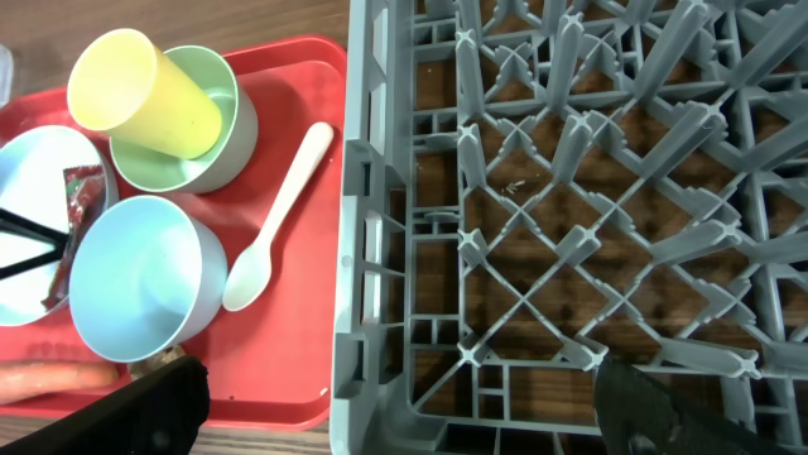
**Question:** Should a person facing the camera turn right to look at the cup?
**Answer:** Yes

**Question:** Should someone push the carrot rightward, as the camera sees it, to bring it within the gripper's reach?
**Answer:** Yes

